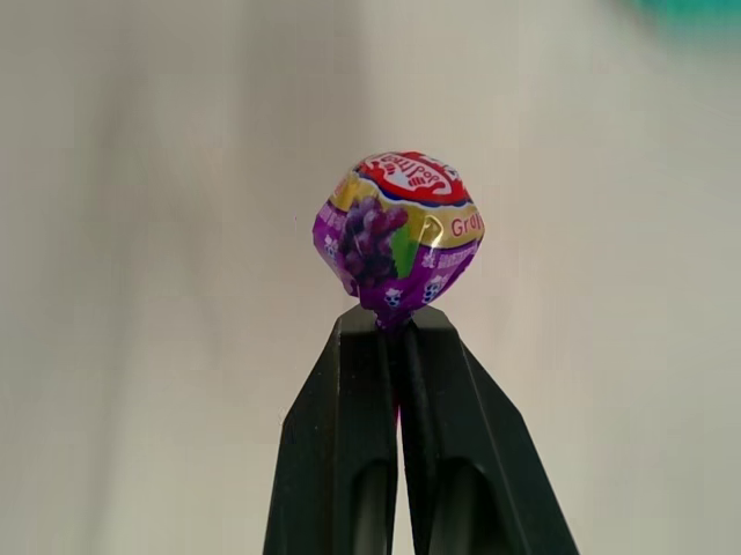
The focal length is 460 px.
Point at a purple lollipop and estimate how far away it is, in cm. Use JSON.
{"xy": [397, 238], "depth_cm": 7.3}
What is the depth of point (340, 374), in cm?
6.9
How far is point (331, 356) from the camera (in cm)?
7.4
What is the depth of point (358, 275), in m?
0.076
